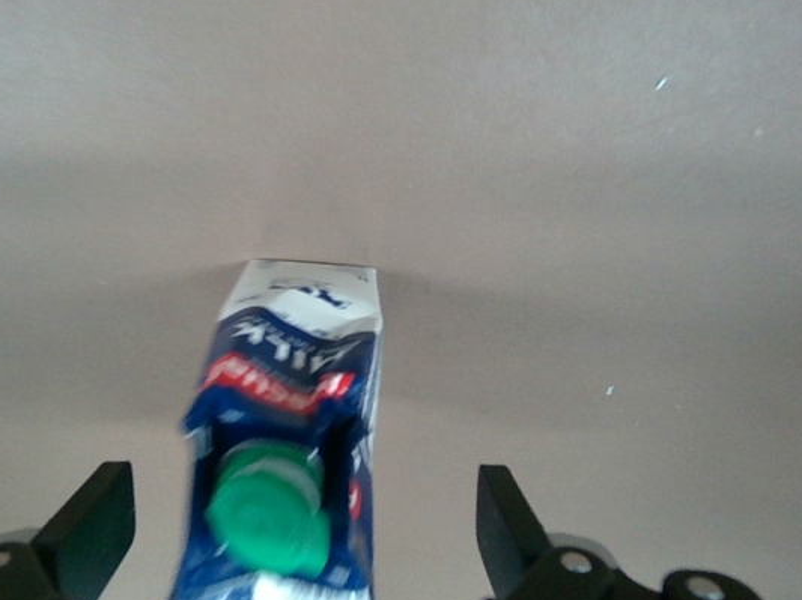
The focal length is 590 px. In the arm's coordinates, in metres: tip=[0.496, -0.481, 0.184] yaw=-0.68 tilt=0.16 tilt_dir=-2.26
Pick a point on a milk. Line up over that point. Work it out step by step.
Milk: at (288, 453)
Going straight down, the gripper lands at: (305, 498)
Error right in the image ≈ -0.004 m
Error up in the image ≈ 0.013 m
Image right, in the arm's axes = (cos(yaw), sin(yaw)) = (cos(-0.68), sin(-0.68)) = (0.778, -0.629)
Image up, in the arm's axes = (-sin(yaw), cos(yaw)) = (0.629, 0.778)
Move = error right · image right + error up · image up = -0.004 · (0.778, -0.629) + 0.013 · (0.629, 0.778) = (0.005, 0.013) m
New position = tip + move = (0.496, -0.481) + (0.005, 0.013) = (0.501, -0.468) m
Distance to move = √(0.005² + 0.013²) = 0.014 m
Already lined up (within 0.02 m)? 0.014 < 0.02, so yes
